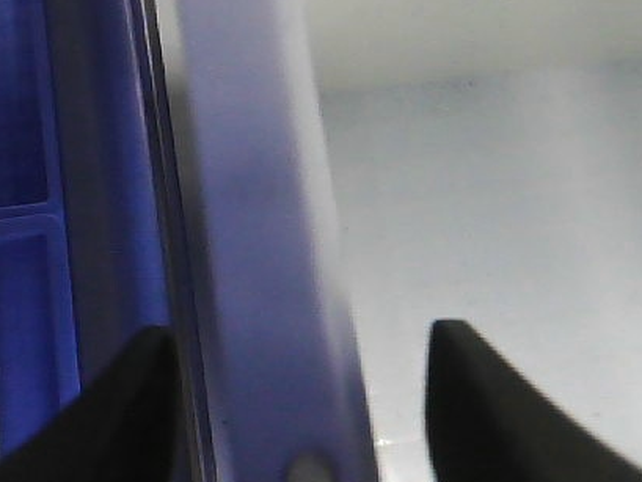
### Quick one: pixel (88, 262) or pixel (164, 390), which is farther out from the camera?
pixel (88, 262)

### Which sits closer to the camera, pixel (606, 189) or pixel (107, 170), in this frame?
pixel (107, 170)

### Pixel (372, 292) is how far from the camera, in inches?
~12.4 inches

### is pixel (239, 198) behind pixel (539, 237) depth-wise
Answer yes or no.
no

